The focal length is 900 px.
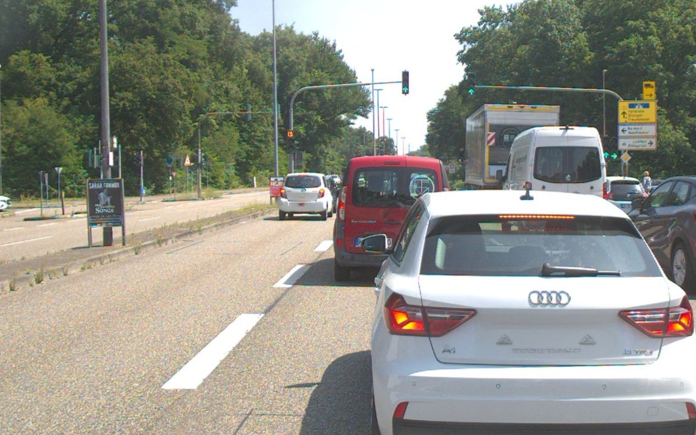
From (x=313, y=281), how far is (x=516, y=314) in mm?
8990

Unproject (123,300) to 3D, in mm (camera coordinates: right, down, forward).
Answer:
(-2666, 947, 11168)

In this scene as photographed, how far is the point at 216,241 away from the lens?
2080 centimetres

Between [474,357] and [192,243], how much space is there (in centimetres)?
1654

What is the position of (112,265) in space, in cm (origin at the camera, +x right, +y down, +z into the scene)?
(-390, 74, 1546)

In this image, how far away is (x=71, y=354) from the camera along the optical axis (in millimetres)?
7894

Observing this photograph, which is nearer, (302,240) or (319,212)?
(302,240)

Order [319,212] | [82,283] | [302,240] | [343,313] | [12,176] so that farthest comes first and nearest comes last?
[12,176] → [319,212] → [302,240] → [82,283] → [343,313]

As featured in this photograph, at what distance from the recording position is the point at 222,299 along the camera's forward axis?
11336 millimetres

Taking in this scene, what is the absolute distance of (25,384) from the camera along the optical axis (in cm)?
688

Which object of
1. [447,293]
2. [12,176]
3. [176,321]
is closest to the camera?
[447,293]

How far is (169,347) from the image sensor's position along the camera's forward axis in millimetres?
8125

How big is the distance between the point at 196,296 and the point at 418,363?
24.9ft

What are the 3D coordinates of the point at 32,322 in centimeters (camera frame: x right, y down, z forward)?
(-318, 101, 955)

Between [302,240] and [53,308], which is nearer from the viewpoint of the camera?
[53,308]

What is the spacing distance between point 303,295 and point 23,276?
149 inches

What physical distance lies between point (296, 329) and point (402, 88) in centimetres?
3869

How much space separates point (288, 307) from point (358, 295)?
1272 mm

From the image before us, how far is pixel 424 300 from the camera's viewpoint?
435 centimetres

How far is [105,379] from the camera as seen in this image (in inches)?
274

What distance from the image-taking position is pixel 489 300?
424cm

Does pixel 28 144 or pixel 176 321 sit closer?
pixel 176 321

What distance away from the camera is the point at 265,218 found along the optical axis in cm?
3110
